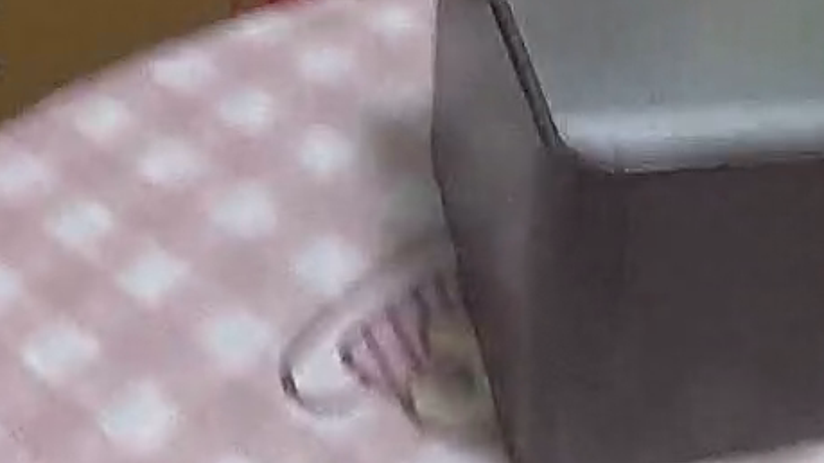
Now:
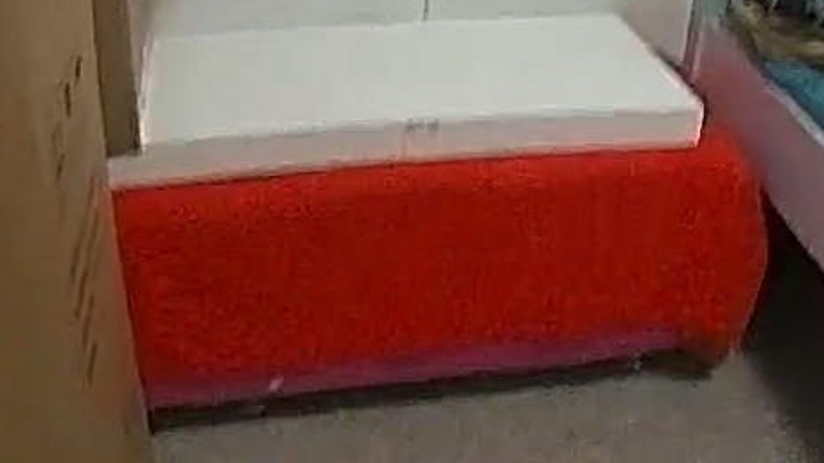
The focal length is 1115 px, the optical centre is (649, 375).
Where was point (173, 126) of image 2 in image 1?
out of view
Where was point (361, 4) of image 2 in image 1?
out of view
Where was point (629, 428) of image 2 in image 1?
hidden
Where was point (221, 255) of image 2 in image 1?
out of view
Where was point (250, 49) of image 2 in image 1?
out of view
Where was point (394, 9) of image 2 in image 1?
out of view
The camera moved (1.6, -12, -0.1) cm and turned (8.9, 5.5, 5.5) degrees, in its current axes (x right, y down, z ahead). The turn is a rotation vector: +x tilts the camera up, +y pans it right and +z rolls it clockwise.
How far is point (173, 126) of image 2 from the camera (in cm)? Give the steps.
Same point in image 1: out of view, so can't triangulate
Estimated depth ~ 113.1 cm
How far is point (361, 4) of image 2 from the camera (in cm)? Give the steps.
Same point in image 1: out of view, so can't triangulate
Estimated depth ~ 140.2 cm
